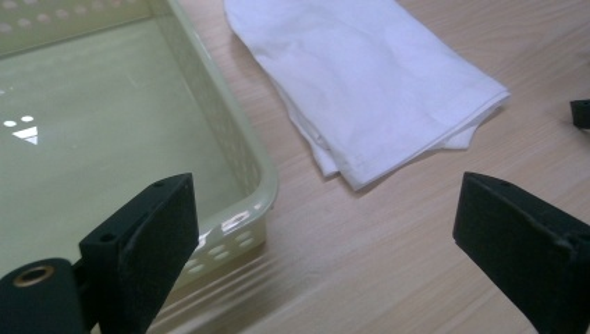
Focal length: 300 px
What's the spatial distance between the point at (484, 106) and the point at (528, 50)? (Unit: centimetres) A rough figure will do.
Approximately 12cm.
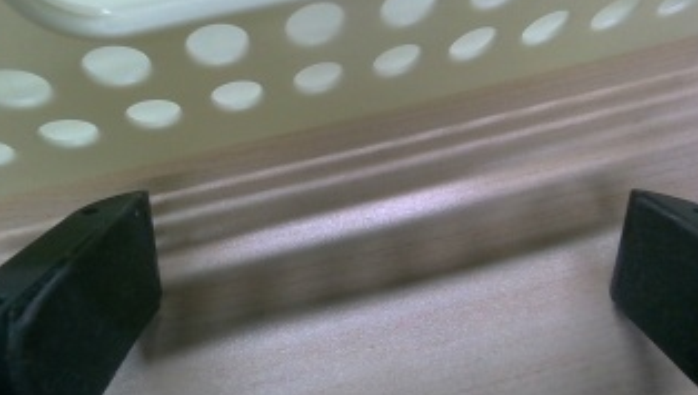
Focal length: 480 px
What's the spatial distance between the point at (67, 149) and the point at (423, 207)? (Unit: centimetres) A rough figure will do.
Approximately 7cm.
